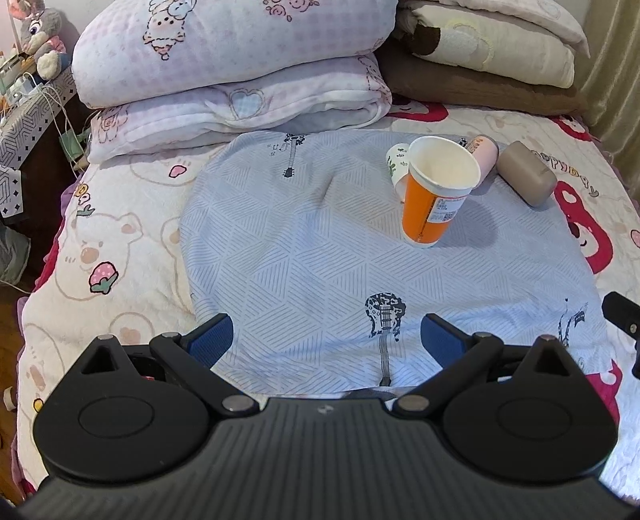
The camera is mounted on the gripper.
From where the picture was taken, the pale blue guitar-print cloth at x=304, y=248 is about 40 cm away.
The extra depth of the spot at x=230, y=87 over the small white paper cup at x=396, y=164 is 8 cm.
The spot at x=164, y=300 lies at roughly 38 cm from the camera.
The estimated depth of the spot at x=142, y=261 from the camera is 42 cm.
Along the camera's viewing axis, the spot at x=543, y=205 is 43 cm out.
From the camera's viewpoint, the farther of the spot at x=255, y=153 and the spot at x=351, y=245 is the spot at x=255, y=153.
